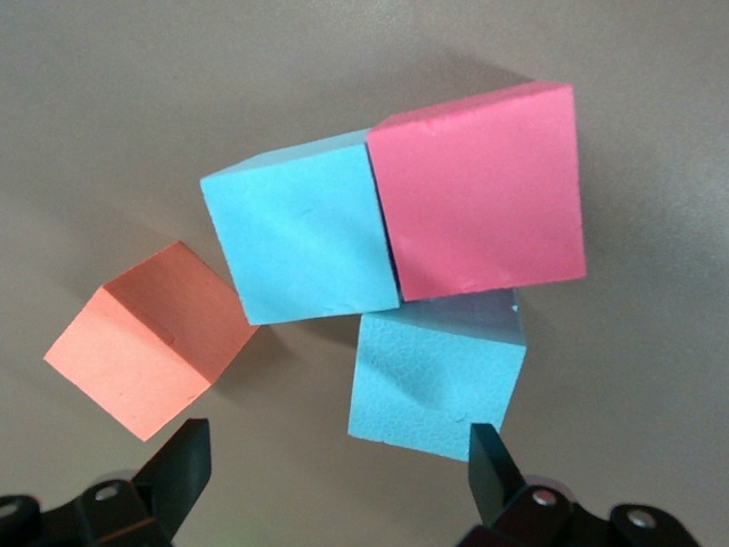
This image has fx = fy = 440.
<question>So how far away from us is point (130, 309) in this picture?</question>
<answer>0.184 m</answer>
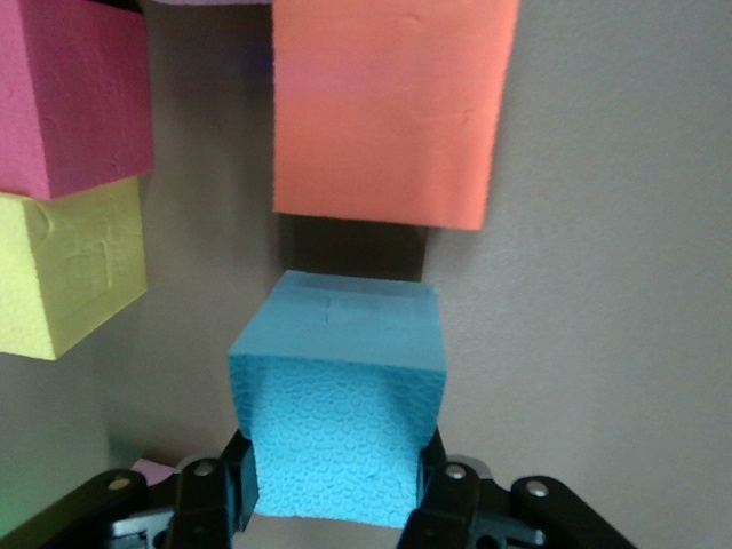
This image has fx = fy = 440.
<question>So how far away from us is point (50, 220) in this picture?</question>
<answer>0.147 m</answer>
